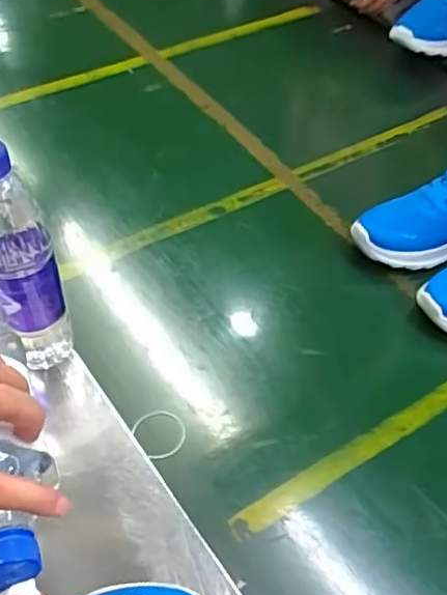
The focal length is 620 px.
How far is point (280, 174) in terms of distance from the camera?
0.851 metres

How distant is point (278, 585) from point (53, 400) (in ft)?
0.858

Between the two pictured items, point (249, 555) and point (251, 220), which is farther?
point (251, 220)

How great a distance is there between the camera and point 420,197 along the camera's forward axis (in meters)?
0.744

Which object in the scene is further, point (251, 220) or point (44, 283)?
point (251, 220)

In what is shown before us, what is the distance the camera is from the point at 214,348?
0.659m

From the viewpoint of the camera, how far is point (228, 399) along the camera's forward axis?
2.014 feet

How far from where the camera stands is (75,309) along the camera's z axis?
657 mm

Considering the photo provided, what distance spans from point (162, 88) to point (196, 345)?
48.6 centimetres

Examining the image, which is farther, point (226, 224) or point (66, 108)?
point (66, 108)

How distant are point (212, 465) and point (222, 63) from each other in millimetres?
895

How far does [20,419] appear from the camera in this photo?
0.310m

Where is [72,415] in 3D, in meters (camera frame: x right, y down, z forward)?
(-0.140, 0.109, 0.561)

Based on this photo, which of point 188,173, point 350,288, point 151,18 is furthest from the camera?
point 151,18

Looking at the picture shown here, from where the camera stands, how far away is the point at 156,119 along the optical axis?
905 mm

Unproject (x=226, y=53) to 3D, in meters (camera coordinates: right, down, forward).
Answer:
(0.004, -0.453, 1.217)

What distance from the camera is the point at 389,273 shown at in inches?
29.60

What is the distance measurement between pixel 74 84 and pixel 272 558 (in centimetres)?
75.0

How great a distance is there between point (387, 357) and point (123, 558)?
13.80 inches

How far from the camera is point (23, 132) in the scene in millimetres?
852

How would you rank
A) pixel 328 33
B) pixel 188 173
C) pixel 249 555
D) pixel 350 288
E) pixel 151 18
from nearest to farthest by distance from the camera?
pixel 249 555
pixel 350 288
pixel 188 173
pixel 328 33
pixel 151 18

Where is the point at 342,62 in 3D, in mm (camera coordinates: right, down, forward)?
(211, -416, 1173)

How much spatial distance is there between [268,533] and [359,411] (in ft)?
0.529
